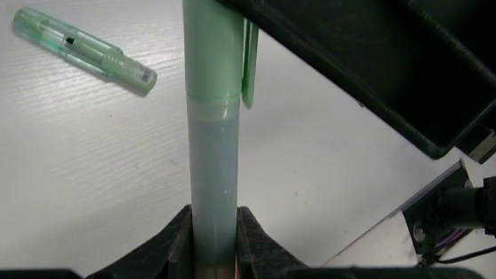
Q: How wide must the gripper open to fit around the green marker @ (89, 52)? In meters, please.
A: 0.028
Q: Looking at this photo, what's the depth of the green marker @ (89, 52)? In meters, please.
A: 0.290
